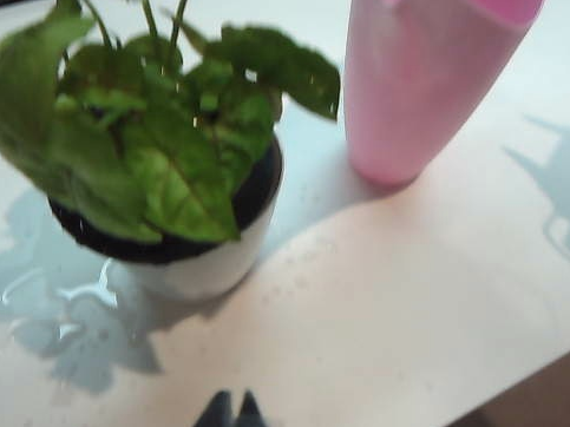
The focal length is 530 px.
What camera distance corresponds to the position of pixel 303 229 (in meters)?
0.45

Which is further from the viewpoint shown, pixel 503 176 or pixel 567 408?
pixel 503 176

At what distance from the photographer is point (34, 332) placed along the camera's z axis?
1.299 ft

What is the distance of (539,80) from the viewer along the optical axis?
0.57 metres

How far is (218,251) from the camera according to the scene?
30.2 cm

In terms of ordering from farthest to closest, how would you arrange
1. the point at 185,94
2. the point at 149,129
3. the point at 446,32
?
1. the point at 446,32
2. the point at 185,94
3. the point at 149,129

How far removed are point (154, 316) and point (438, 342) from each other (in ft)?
0.71

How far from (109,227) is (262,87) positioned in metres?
0.10

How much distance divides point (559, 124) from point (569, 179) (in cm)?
6.9

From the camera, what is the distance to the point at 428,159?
43.7 centimetres

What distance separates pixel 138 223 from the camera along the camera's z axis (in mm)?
188

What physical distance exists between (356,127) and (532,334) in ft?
0.69

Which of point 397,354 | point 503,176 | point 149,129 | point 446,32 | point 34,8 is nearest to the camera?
point 149,129

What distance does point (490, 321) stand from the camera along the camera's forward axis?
419 mm

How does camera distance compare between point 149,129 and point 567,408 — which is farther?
point 567,408

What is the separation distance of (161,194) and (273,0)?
46.4 cm

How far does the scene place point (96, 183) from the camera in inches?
6.92

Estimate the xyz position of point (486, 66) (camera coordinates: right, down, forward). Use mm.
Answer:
(122, -89, 323)

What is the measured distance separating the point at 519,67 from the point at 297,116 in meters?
0.25

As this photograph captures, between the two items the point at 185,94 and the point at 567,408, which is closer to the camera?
the point at 185,94

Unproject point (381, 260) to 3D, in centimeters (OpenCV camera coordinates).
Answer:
(8.0, 3.8, 44.2)

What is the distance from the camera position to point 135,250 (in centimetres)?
29.3

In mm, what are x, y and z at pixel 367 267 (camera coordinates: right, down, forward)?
(67, 44, 437)
